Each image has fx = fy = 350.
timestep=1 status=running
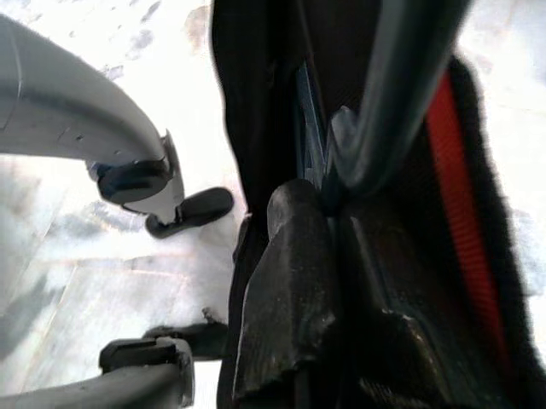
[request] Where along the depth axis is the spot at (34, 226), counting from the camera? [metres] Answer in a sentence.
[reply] The z-distance from the camera to the spot at (34, 226) is 0.803 m.
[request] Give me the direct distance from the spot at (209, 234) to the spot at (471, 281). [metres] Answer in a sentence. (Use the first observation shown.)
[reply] A string stretched from the spot at (209, 234) to the spot at (471, 281) would measure 0.722 m.
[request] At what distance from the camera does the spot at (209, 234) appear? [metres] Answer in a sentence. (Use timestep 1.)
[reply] From the lens, the spot at (209, 234) is about 0.761 m away.
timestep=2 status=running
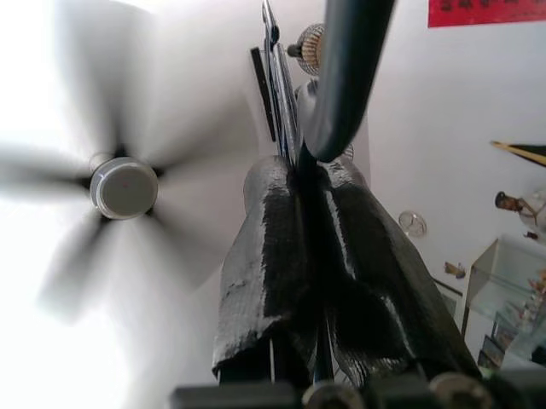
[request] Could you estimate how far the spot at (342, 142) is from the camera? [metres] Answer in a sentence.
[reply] The z-distance from the camera to the spot at (342, 142) is 0.064 m.
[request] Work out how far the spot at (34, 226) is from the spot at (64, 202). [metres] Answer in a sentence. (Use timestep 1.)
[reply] The distance of the spot at (34, 226) from the spot at (64, 202) is about 0.087 m.
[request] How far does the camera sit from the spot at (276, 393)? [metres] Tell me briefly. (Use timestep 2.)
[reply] The depth of the spot at (276, 393) is 0.055 m.
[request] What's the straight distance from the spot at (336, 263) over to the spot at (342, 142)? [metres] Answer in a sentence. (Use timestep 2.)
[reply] The spot at (336, 263) and the spot at (342, 142) are 0.022 m apart.
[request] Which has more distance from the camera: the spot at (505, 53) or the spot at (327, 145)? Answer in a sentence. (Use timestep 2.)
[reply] Comparing how far the spot at (327, 145) and the spot at (505, 53) are from the camera, the farther is the spot at (505, 53).
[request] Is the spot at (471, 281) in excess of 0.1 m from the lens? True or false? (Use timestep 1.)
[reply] False
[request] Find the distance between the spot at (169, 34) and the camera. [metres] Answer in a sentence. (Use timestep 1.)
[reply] Looking through the camera, the spot at (169, 34) is about 0.911 m away.
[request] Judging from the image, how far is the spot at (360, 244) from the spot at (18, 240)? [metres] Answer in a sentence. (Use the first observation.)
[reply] The 3D distance between the spot at (360, 244) and the spot at (18, 240) comes to 0.959 m.
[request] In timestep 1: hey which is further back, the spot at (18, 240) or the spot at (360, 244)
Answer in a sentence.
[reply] Measured from the camera, the farther of the spot at (18, 240) and the spot at (360, 244) is the spot at (18, 240).
